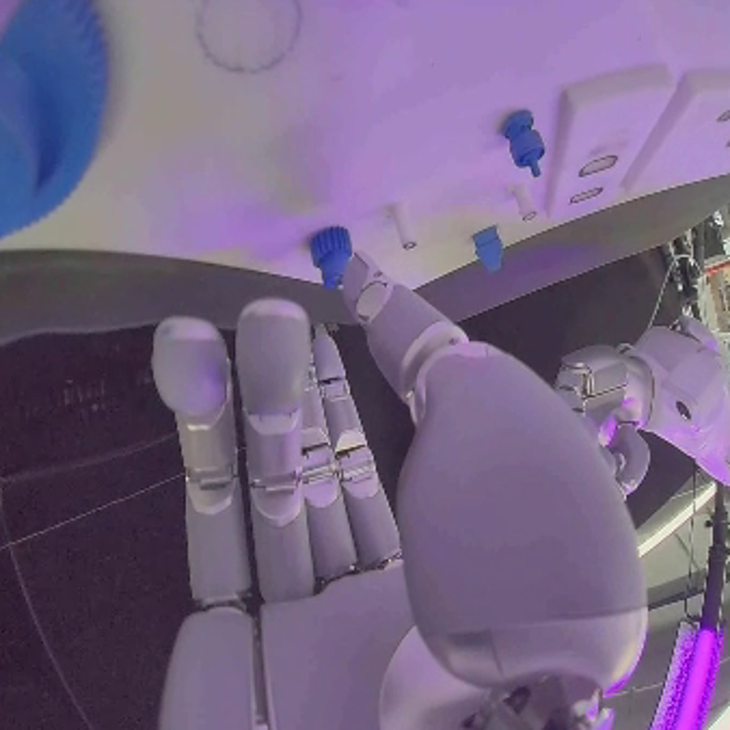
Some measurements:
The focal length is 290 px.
Q1. If I'm looking through this camera, how far away is the point at (435,100) in inches?
A1. 3.4 inches

Q2. I'm checking: the small blue peg seen at (329,255) further than 3 inches from the camera? True or false?
A2. True

Q3. depth of the point at (225,165)
(in inches)
A3. 3.5 inches

